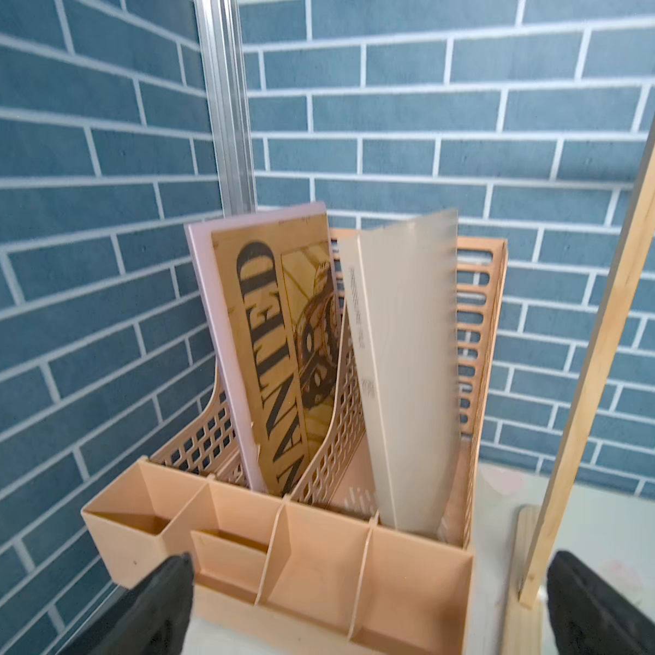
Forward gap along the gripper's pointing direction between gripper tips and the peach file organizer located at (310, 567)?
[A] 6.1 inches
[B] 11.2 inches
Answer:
[A] 6.1 inches
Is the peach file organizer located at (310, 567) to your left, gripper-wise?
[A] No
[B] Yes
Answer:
[B] Yes
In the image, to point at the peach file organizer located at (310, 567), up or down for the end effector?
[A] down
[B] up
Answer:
[A] down
